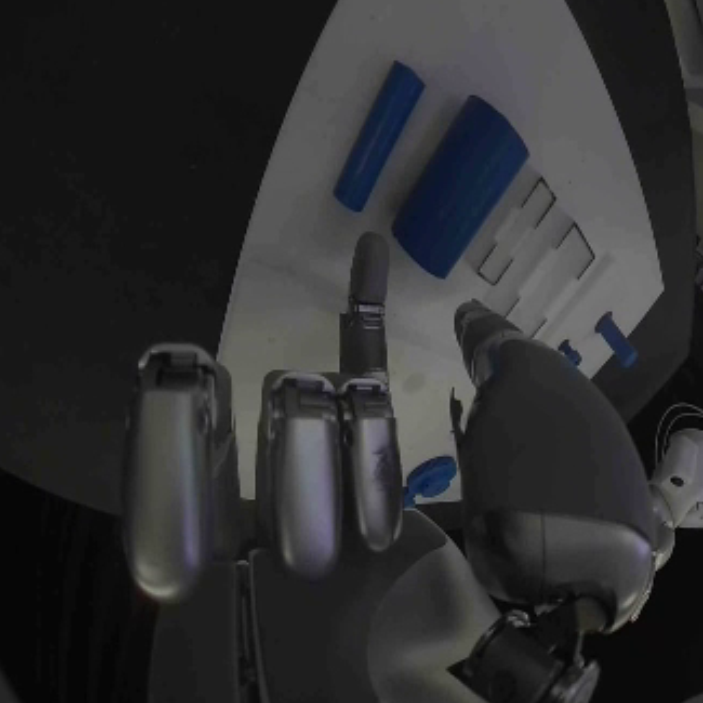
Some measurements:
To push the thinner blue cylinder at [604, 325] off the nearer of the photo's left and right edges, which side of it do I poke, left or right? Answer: left
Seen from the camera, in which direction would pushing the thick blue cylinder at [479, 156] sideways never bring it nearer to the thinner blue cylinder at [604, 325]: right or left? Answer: left
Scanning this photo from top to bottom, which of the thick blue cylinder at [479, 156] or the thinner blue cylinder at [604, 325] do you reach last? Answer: the thinner blue cylinder
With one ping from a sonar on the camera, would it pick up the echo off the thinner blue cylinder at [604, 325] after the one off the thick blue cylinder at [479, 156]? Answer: yes
